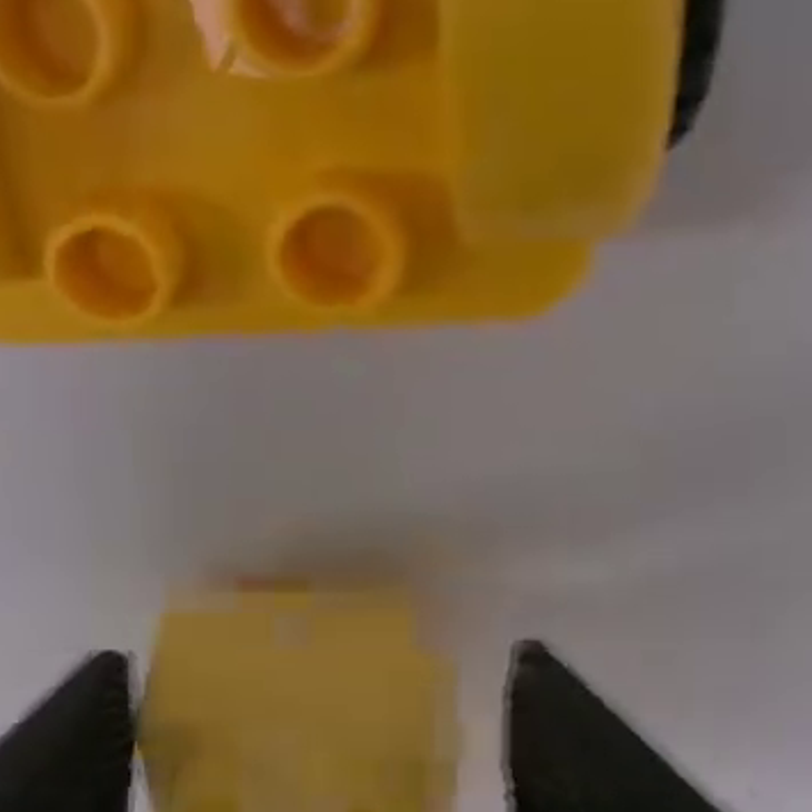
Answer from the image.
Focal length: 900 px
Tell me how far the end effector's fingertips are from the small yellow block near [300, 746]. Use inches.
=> Estimated at 0.5 inches.
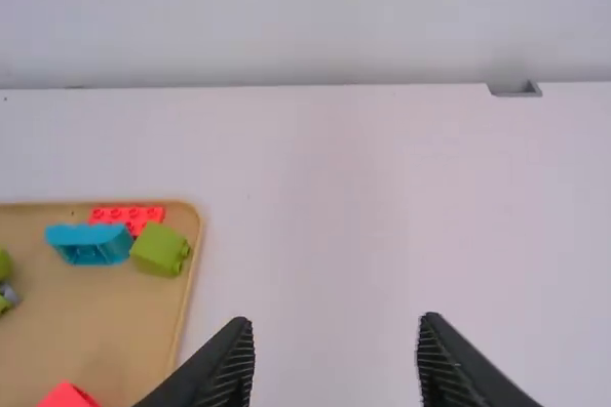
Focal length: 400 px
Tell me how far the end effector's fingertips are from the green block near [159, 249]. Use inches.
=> Estimated at 10.4 inches.
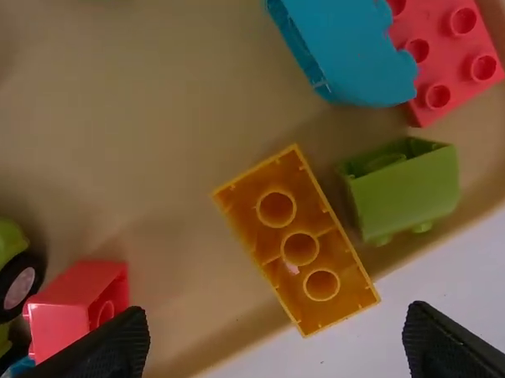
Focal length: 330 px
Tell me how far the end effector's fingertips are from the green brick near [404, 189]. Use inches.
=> Estimated at 2.2 inches.
